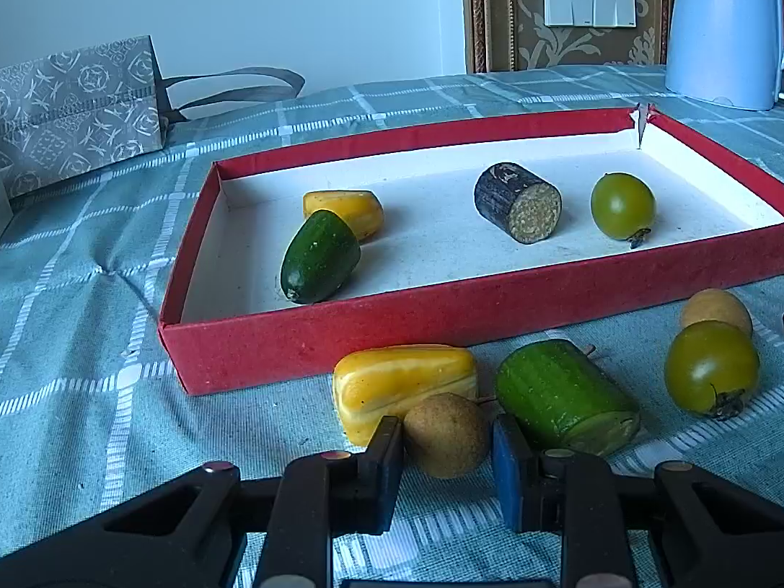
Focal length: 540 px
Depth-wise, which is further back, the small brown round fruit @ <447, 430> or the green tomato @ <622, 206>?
the green tomato

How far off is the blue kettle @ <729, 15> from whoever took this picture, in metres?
0.507 m

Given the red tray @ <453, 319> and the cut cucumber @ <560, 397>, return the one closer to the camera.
the cut cucumber

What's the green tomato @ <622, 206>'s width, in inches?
1.4 in

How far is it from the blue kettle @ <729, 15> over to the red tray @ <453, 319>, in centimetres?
56.6 cm

